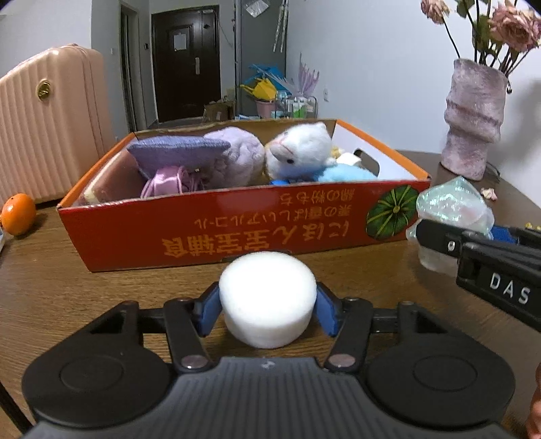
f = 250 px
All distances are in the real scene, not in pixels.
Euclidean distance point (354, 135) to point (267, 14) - 274 cm.
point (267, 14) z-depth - 202 cm.
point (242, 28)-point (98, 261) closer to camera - Point (98, 261).
